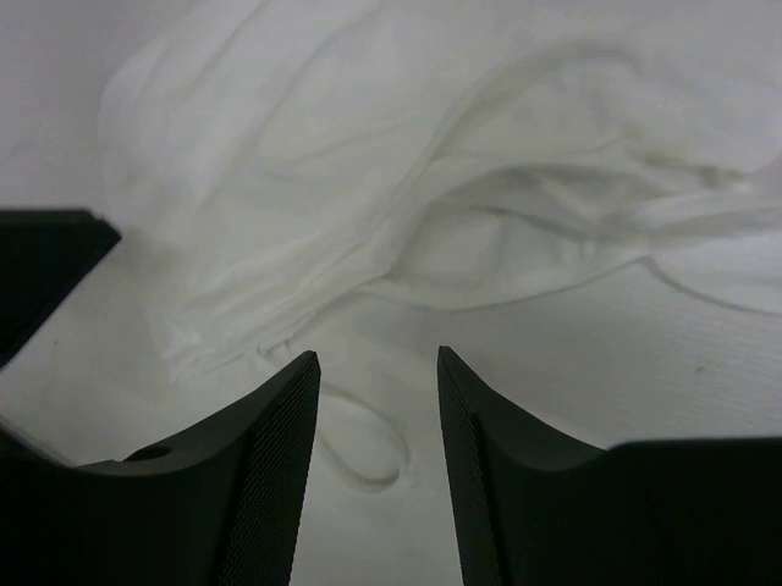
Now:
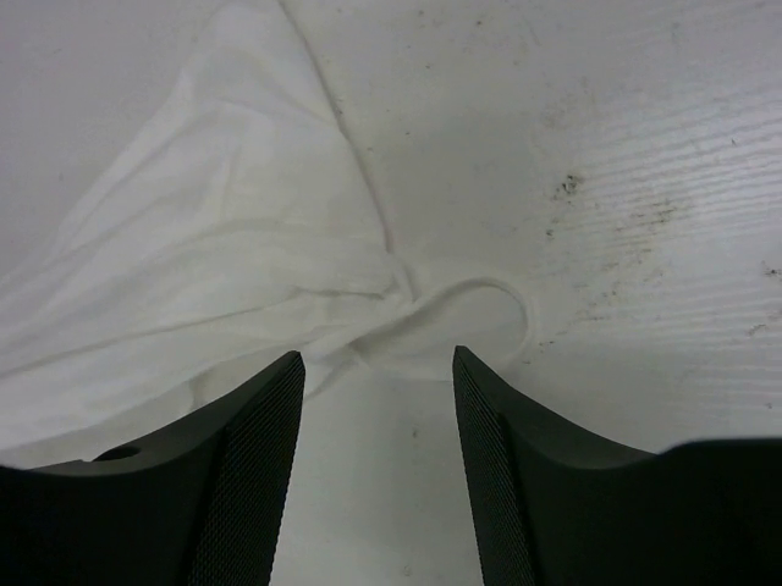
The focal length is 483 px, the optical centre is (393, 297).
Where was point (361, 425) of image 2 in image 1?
[616, 345]
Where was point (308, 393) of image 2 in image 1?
[545, 290]
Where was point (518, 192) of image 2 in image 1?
out of view
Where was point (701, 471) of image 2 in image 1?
on the gripper
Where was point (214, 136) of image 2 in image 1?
out of view
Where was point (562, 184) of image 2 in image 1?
out of view
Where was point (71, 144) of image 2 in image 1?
out of view
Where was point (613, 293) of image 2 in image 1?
out of view
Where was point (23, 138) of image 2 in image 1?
out of view
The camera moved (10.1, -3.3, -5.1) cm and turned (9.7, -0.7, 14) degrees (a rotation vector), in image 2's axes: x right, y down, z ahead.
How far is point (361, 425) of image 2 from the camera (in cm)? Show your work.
Match in image 1: (616, 345)
Lens distortion: small
Corrected for the turn = (616, 345) rotated by (-9.7, 0.7, -14) degrees = (643, 371)
Disparity in x = 643 - 361 = 282 px
Pixels from centre = 643 - 393 = 250 px
Depth = (focal length * move right - pixels from centre * move ahead) / disparity = (483 * 10.1 - 250 * (-5.1)) / 282 = (4878.3 - (-1275)) / 282 = 6153.3 / 282 = 21.8 cm
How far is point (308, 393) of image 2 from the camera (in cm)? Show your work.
Match in image 1: (545, 290)
Lens distortion: small
Corrected for the turn = (545, 290) rotated by (-9.7, 0.7, -14) degrees = (556, 334)
Disparity in x = 556 - 308 = 248 px
Pixels from centre = 556 - 393 = 163 px
Depth = (focal length * move right - pixels from centre * move ahead) / disparity = (483 * 10.1 - 163 * (-5.1)) / 248 = (4878.3 - (-831.3)) / 248 = 5709.6 / 248 = 23.0 cm
